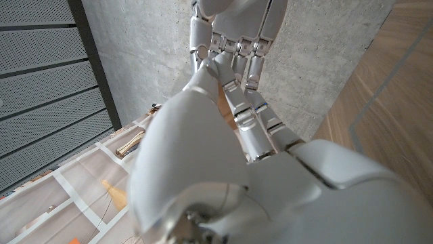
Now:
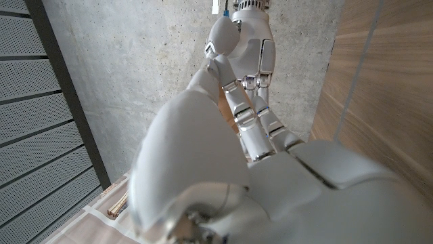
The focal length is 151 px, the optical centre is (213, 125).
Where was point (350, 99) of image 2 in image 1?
[383, 87]
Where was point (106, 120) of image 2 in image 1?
[119, 65]
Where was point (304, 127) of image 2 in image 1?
[320, 109]
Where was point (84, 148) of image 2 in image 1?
[98, 89]
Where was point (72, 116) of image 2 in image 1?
[86, 55]
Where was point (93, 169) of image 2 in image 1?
[105, 111]
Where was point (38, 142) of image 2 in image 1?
[55, 75]
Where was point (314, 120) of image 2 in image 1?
[333, 104]
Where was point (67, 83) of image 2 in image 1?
[82, 17]
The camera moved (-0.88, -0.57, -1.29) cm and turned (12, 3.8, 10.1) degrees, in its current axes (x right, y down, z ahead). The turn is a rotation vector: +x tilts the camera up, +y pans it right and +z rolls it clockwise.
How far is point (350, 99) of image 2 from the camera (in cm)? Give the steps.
Match in image 1: (383, 87)
Lens distortion: small
Without the rotation = (383, 87) rotated by (-12, -3.8, -10.1) degrees = (350, 96)
Parallax in y = 96 - 99 = -3 px, too small to triangulate
Depth ~ 40.2 cm
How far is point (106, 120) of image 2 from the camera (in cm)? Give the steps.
Match in image 1: (119, 65)
Lens distortion: small, but non-square pixels can throw off triangulation
Depth ~ 111.7 cm
